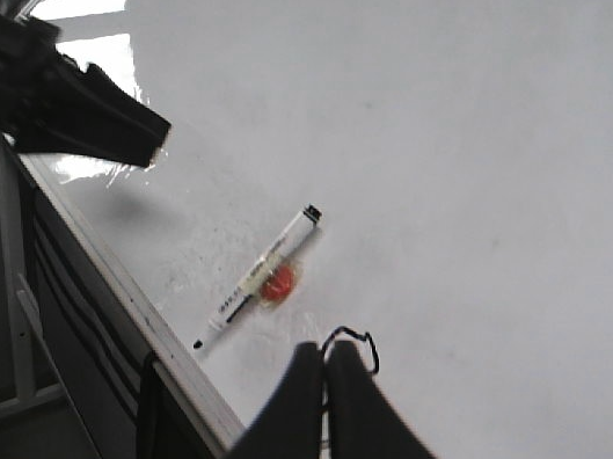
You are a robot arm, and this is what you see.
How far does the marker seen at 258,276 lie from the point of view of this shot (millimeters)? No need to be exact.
Roughly 445 mm.
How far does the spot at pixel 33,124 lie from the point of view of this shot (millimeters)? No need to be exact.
Roughly 336 mm.
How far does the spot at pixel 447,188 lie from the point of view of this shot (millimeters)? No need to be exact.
Roughly 392 mm.
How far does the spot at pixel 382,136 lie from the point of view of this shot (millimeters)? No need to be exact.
Roughly 441 mm.
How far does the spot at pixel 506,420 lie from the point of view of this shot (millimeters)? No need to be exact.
Roughly 312 mm.
